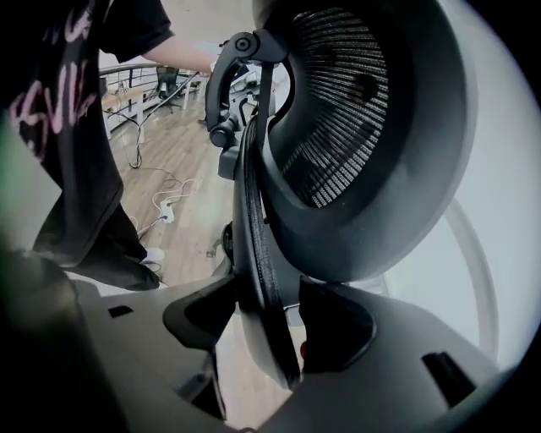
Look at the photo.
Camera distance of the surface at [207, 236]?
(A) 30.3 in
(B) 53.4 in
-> B
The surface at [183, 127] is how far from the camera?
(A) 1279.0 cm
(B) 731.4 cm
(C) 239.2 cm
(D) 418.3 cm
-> C
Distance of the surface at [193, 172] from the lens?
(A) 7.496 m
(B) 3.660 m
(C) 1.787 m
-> C
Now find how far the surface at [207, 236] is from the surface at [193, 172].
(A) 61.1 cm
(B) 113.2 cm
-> B
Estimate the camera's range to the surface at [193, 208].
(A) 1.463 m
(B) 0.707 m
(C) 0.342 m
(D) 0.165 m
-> A
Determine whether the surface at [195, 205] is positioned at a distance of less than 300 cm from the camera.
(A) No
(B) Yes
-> B
